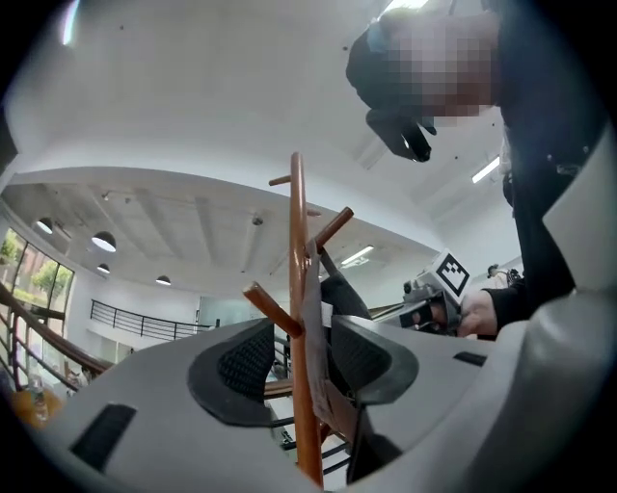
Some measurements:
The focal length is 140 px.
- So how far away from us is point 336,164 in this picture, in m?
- It's about 1.590 m away.
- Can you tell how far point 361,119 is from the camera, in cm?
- 144.0 cm or so.
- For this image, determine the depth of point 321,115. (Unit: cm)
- Roughly 141.2 cm.
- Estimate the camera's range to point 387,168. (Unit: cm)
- Depth: 199.2 cm.
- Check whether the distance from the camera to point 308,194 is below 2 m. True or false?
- true
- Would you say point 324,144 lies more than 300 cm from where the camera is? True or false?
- false
